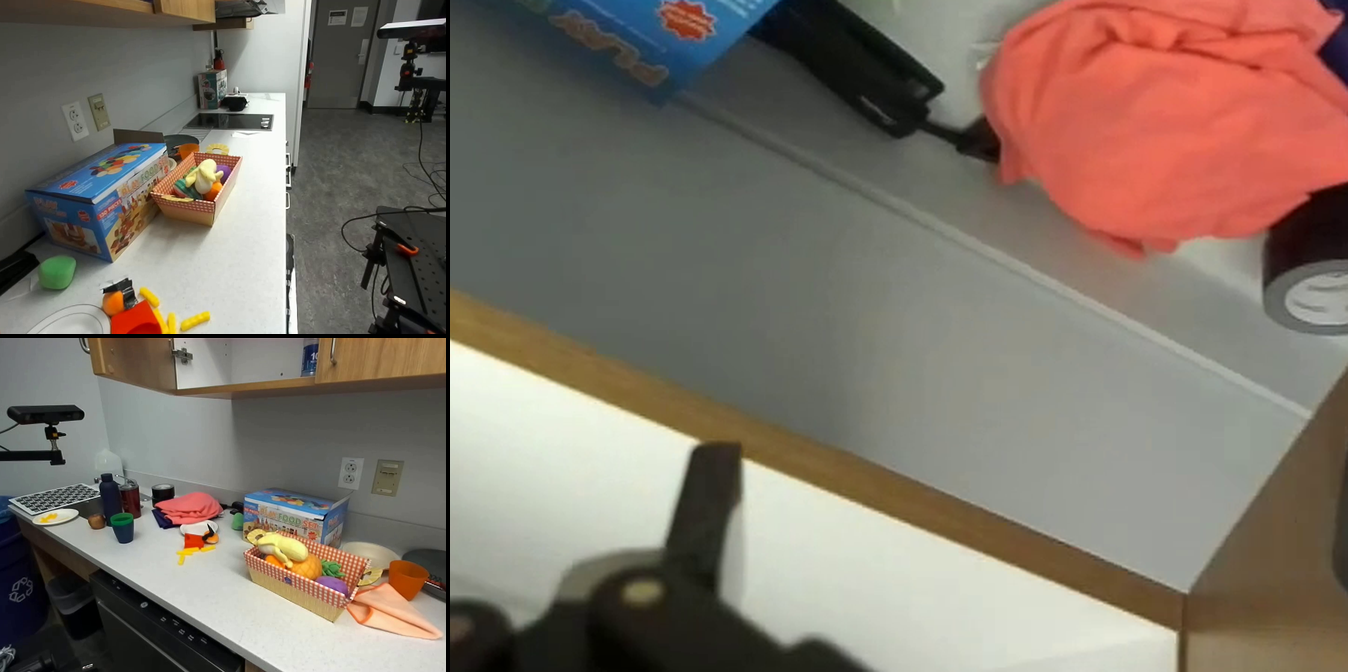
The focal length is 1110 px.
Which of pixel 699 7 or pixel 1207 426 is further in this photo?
pixel 1207 426

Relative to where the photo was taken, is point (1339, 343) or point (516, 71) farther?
point (1339, 343)

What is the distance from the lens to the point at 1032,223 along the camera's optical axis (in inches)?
39.34

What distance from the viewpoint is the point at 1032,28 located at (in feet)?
2.704

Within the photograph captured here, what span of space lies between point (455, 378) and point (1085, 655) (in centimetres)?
29.6

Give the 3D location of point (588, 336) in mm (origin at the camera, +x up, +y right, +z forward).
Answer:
(1, -217, 757)

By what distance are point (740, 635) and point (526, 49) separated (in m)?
0.775

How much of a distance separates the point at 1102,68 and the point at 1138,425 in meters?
0.336

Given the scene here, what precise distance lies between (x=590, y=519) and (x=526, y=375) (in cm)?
12.9

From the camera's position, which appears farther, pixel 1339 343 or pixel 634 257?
pixel 1339 343

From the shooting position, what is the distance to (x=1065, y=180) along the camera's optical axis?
35.69 inches

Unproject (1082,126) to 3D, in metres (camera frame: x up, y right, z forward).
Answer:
(0.160, 0.138, 0.853)

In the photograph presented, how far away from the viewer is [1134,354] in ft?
3.348

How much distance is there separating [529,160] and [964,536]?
0.497 metres

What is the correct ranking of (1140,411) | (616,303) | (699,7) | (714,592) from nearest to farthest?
(714,592) < (699,7) < (616,303) < (1140,411)

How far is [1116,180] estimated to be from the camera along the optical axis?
35.46 inches

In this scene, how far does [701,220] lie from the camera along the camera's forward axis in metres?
0.831

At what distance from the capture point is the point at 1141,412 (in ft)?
3.298

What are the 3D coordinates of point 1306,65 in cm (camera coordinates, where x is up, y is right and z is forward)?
(19.5, 29.1, 82.1)

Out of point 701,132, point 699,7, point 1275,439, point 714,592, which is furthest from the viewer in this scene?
point 1275,439

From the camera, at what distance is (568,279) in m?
0.761

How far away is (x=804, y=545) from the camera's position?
0.448 metres

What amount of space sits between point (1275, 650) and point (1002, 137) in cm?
59.3
